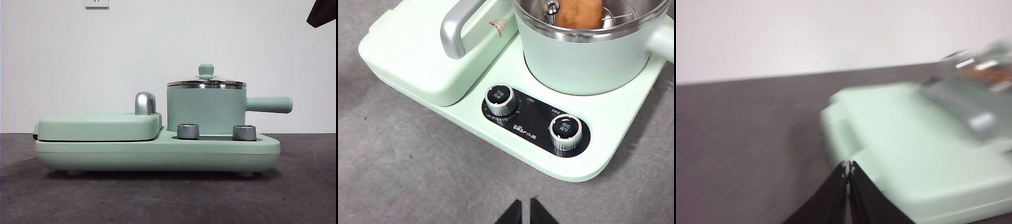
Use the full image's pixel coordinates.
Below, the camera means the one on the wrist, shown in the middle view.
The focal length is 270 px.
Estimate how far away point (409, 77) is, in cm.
32.1
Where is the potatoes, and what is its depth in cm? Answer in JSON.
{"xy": [578, 12], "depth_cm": 26.6}
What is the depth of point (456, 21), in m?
0.293
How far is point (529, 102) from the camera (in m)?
0.316
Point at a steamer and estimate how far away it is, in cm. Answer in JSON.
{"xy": [586, 59], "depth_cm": 25.9}
